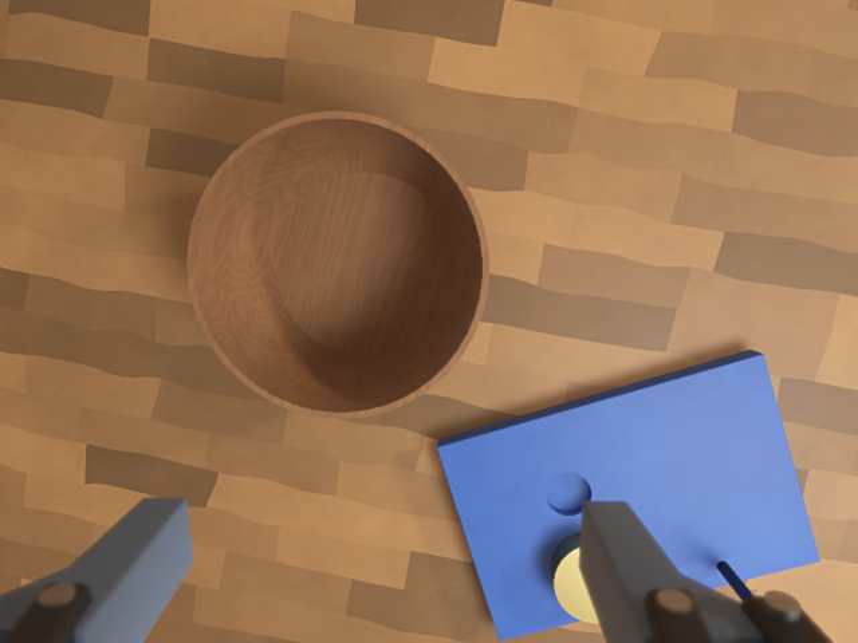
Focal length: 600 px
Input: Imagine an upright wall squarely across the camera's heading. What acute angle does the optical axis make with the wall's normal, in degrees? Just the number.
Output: 82
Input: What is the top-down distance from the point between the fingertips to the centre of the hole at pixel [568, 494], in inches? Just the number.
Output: 5
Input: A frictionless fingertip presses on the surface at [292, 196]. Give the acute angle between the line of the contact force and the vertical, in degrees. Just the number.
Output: 66
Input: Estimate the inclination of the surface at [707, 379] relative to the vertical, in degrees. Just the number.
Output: 89
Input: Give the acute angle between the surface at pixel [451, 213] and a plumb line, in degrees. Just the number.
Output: 21
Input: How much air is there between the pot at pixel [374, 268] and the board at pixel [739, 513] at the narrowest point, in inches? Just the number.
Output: 2
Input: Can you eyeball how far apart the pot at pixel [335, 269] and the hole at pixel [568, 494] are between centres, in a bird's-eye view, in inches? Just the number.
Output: 8
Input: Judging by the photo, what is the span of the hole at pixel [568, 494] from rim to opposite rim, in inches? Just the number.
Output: 1
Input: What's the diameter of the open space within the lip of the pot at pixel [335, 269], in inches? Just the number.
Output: 6
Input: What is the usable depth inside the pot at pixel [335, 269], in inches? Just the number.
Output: 3
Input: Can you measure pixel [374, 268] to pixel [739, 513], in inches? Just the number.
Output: 11
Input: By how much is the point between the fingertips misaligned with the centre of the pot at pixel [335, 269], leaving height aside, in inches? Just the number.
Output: 3
